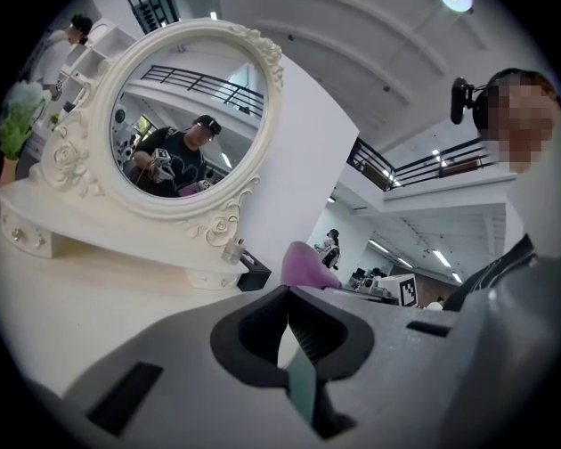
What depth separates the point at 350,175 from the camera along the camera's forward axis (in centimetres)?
238.7

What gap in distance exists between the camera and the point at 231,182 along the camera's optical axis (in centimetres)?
43.4

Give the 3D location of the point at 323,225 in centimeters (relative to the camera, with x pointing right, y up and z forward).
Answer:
(116.1, -3.8, 350.2)

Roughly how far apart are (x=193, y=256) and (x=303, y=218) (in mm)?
555

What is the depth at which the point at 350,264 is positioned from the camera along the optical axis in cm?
367.7

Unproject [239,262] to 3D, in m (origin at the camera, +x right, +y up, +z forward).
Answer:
(-0.159, -0.145, 0.494)

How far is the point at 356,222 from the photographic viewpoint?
12.100 feet

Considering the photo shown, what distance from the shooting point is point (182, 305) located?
0.268 metres

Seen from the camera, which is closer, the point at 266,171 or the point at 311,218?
the point at 266,171

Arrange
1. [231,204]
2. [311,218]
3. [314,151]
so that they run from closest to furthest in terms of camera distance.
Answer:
[231,204]
[314,151]
[311,218]

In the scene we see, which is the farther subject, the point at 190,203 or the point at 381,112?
the point at 381,112

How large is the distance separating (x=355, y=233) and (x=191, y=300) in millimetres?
4210

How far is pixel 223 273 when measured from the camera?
39.9 centimetres

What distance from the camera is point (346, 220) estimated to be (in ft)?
11.900

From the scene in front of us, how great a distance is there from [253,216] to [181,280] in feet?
1.135

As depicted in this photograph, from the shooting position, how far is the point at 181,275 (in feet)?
1.176

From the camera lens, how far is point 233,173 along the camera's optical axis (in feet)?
1.458

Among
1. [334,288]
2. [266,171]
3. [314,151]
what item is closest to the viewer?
[334,288]

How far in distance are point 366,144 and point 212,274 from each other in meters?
3.717

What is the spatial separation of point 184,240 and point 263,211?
0.320 metres

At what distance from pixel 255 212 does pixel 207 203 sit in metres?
0.198

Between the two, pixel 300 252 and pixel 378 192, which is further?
pixel 378 192

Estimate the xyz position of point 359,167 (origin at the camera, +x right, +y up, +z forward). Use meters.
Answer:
(1.756, 1.261, 2.591)
